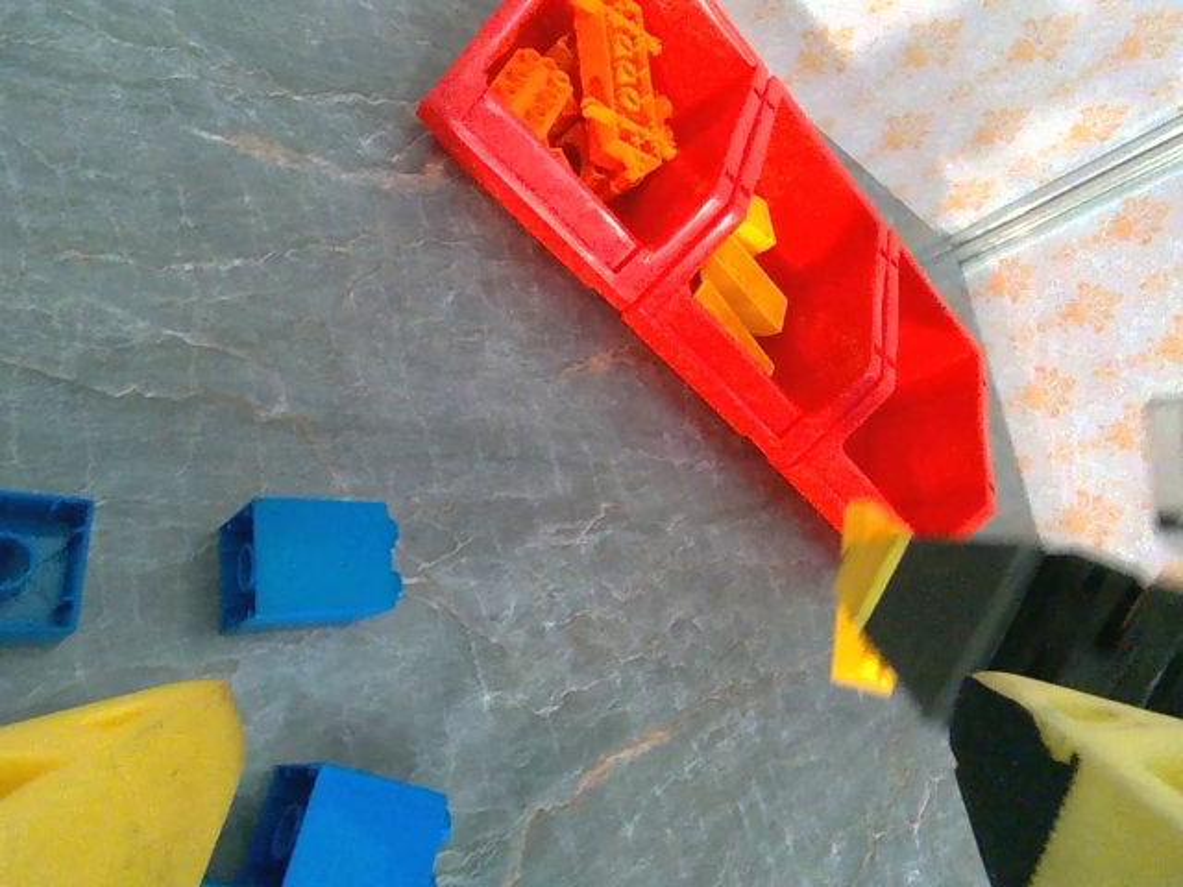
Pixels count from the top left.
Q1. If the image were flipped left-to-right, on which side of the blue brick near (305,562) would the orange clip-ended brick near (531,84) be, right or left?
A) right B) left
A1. B) left

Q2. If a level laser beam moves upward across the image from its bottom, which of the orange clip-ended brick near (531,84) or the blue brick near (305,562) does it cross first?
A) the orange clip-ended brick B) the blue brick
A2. B) the blue brick

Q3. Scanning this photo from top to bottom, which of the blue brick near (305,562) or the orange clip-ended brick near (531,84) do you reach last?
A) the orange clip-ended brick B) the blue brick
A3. B) the blue brick

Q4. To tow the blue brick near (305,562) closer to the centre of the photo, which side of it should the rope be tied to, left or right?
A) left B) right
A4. B) right

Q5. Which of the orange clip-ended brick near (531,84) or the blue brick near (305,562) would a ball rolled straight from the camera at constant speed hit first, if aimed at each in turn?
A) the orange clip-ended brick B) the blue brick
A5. B) the blue brick

